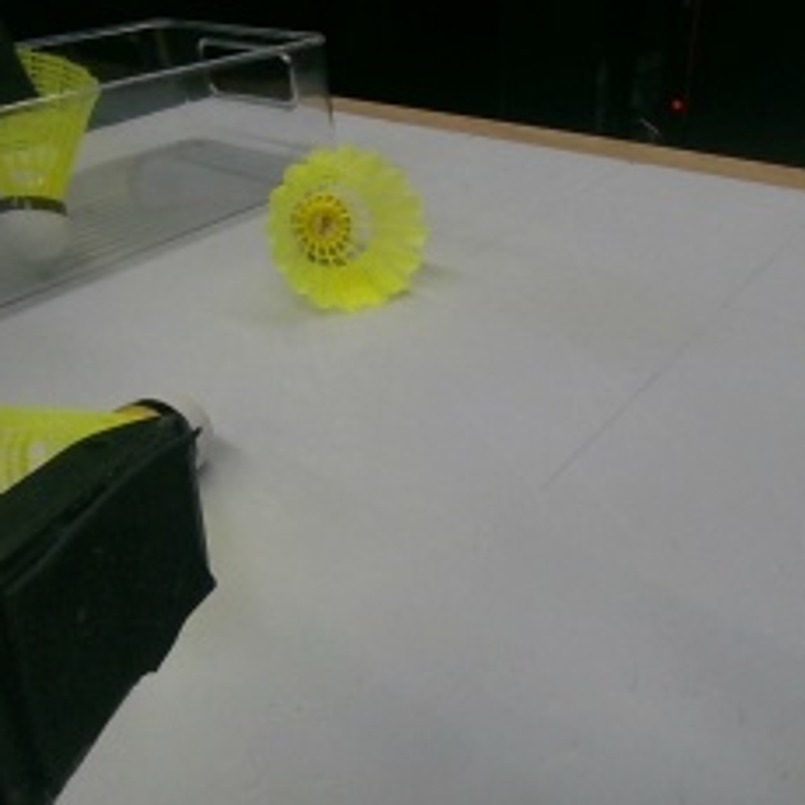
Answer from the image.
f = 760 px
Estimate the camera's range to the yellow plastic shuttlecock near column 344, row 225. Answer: 32.8 cm, roughly.
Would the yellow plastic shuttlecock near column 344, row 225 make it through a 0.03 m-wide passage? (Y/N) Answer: N
